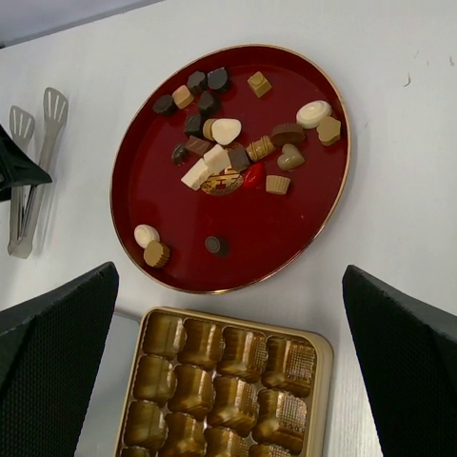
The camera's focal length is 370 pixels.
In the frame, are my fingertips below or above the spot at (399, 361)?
above
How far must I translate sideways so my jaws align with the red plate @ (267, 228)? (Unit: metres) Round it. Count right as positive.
0.04
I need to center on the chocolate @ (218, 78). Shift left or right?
left
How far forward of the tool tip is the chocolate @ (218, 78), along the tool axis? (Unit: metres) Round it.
0.36
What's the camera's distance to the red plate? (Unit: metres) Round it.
0.40
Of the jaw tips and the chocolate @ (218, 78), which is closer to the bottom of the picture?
the jaw tips
